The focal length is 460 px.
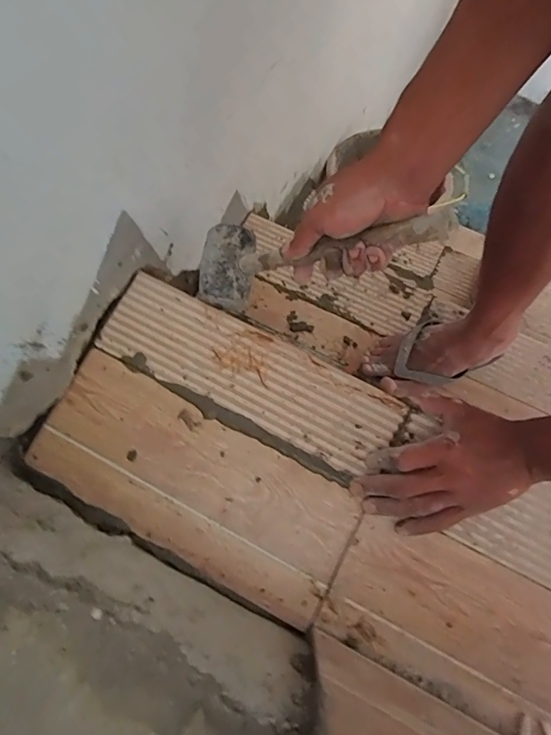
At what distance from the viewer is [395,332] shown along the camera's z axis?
73.4cm

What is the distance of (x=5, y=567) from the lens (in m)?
0.304

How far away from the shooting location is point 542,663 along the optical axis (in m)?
0.425

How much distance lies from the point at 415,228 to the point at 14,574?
379 millimetres

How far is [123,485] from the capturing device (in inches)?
18.84

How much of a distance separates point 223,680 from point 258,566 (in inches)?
6.42

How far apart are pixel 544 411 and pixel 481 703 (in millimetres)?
435

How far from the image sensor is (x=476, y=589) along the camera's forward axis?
1.463 ft

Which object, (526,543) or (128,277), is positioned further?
(128,277)

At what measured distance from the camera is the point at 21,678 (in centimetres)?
26.4

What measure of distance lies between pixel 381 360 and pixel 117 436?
38.4 centimetres

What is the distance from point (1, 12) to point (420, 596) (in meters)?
0.647

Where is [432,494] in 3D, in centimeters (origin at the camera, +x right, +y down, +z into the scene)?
(14.5, 11.8, 42.1)

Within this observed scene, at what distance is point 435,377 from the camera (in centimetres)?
64.2

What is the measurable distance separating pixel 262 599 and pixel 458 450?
23.7cm

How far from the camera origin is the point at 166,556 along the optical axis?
1.509 feet

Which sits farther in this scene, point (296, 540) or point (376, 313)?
point (376, 313)

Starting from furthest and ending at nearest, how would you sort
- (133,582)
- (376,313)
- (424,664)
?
1. (376,313)
2. (424,664)
3. (133,582)

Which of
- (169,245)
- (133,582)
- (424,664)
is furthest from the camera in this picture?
(169,245)

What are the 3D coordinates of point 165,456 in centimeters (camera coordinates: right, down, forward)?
(-11.6, 9.4, 48.2)

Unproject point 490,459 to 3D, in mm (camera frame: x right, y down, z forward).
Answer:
(196, 84, 417)

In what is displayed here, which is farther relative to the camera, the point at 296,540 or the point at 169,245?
the point at 169,245

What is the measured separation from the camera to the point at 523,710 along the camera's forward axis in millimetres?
422
